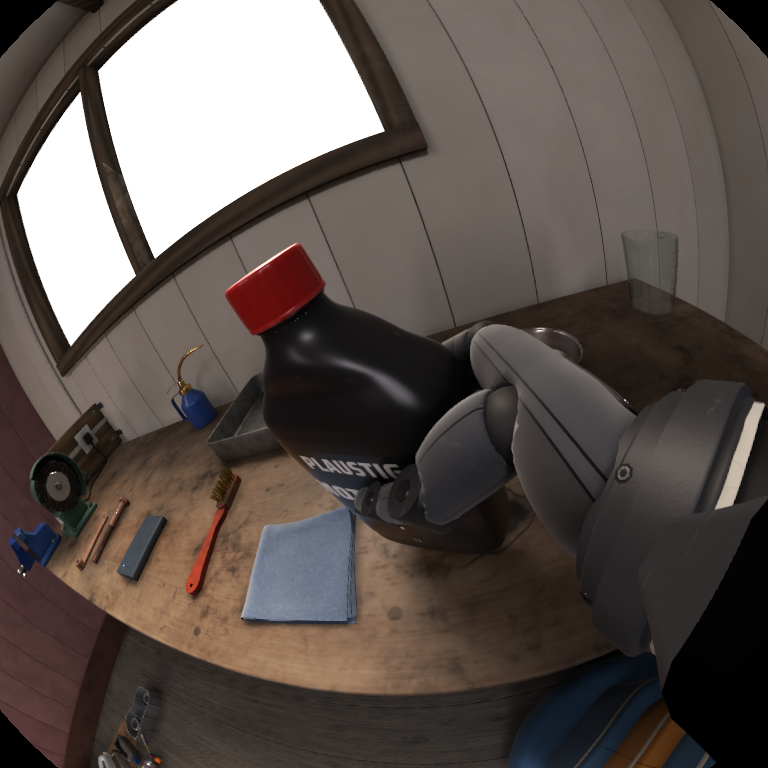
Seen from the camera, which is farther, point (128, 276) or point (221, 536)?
point (128, 276)

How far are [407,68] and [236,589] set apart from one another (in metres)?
0.902

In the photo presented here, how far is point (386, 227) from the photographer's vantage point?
56.1cm

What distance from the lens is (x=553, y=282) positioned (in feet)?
1.970

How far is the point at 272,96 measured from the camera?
0.442 m

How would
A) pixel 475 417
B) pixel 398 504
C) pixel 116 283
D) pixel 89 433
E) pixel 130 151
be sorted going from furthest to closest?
pixel 89 433 > pixel 116 283 > pixel 130 151 > pixel 398 504 > pixel 475 417

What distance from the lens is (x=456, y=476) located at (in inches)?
3.43

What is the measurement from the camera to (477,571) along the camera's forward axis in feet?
0.710

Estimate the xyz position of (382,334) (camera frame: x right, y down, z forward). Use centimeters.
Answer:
(-0.1, -2.0, 12.2)

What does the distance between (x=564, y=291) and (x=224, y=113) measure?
3.068 ft

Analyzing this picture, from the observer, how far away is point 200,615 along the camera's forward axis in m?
0.237

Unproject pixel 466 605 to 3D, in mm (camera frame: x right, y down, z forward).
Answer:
(67, 179, 194)

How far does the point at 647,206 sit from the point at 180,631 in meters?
1.199

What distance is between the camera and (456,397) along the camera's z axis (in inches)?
4.71

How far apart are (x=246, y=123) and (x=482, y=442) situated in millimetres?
821

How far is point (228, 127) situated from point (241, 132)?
0.044 meters

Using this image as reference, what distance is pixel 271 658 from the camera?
0.187 metres

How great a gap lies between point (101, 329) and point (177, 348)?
1.071 feet

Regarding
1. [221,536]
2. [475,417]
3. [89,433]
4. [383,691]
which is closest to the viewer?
[475,417]

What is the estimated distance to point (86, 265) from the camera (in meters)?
0.621

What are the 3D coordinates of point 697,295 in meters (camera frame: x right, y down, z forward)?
(0.985, -0.278, 0.557)

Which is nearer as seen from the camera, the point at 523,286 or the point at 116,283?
the point at 523,286

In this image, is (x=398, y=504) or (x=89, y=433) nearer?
(x=398, y=504)
